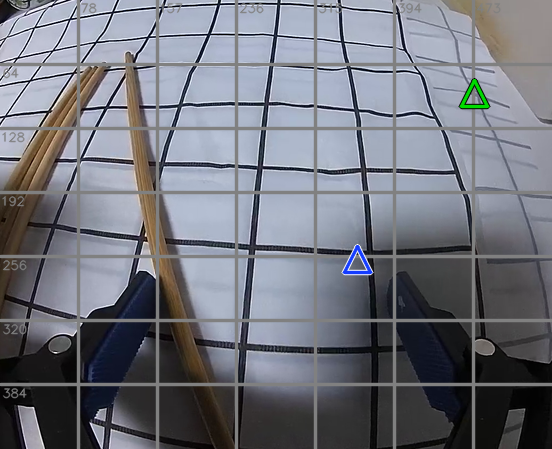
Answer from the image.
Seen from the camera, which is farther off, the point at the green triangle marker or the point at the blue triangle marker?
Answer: the point at the green triangle marker
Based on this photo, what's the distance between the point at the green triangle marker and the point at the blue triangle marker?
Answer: 15.5 centimeters
